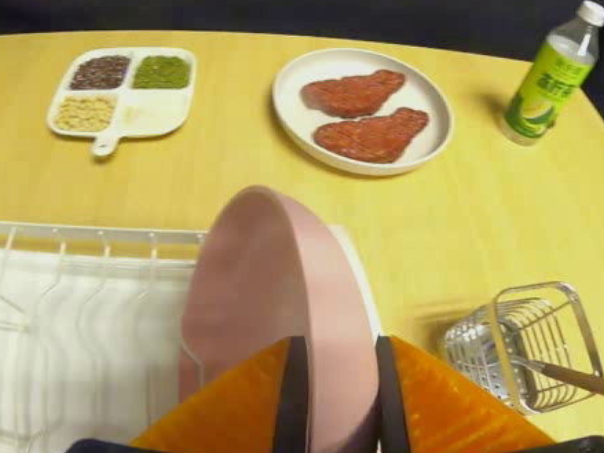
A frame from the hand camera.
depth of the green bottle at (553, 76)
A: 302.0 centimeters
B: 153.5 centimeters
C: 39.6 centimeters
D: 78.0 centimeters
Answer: C
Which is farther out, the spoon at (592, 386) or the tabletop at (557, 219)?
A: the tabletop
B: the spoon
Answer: A
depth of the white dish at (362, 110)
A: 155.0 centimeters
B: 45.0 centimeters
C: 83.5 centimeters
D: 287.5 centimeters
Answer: B
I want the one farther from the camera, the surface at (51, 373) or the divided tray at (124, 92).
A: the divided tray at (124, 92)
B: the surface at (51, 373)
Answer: A
